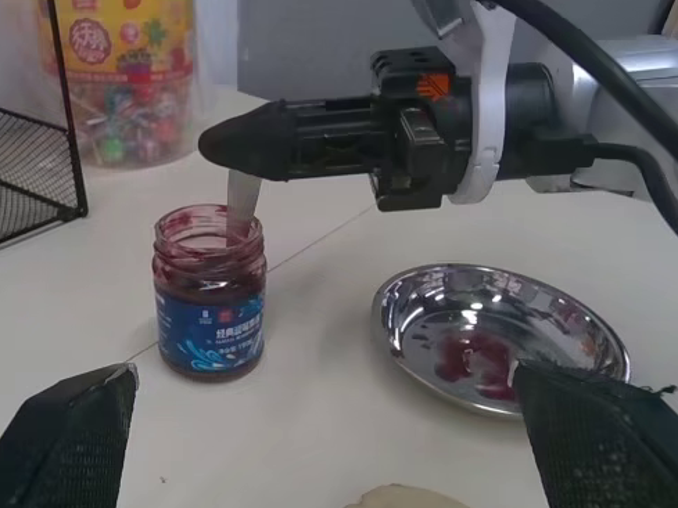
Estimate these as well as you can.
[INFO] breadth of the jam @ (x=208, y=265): 53 mm
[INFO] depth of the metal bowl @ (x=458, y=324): 343 mm
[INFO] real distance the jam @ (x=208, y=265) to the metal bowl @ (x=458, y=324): 172 mm
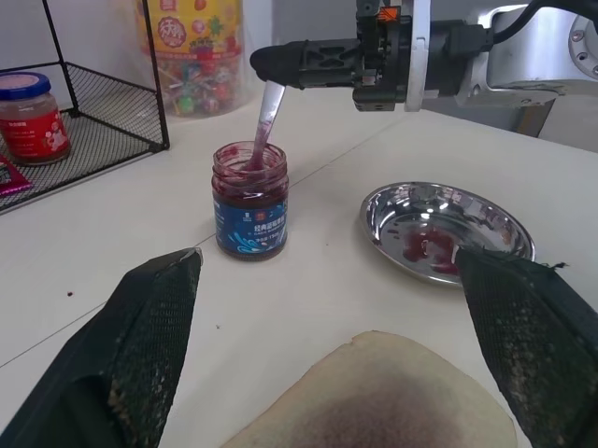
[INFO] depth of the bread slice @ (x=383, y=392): 198 mm
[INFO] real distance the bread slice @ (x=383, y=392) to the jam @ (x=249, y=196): 149 mm
